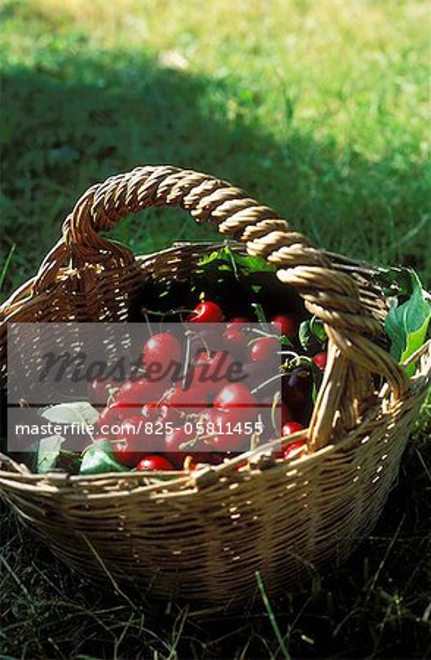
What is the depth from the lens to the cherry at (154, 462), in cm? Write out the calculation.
Edge pixels: (136, 467), (173, 467)
Physical size across the line of sight ≈ 2.3 cm
Size in the image = 173 - 136 = 37 px
Focal length ≈ 1680 px
Distance from the camera = focal length * physical size / size in the image = 1680 * 2.3 / 37 = 104.4 cm
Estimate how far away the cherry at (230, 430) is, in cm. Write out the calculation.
Edge pixels: (205, 430), (253, 430)
Physical size across the line of sight ≈ 2.9 cm
Size in the image = 253 - 205 = 48 px
Distance from the camera = focal length * physical size / size in the image = 1680 * 2.9 / 48 = 101.5 cm
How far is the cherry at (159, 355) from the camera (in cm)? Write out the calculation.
Edge pixels: (161, 332), (161, 373)
Physical size across the line of sight ≈ 2.7 cm
Size in the image = 373 - 332 = 41 px
Distance from the camera = focal length * physical size / size in the image = 1680 * 2.7 / 41 = 110.6 cm
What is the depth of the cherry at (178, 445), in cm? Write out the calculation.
Edge pixels: (176, 428), (180, 468)
Physical size across the line of sight ≈ 2.5 cm
Size in the image = sqrt((180 - 176)^2 + (468 - 428)^2) = 40 px
Distance from the camera = focal length * physical size / size in the image = 1680 * 2.5 / 40 = 105.0 cm
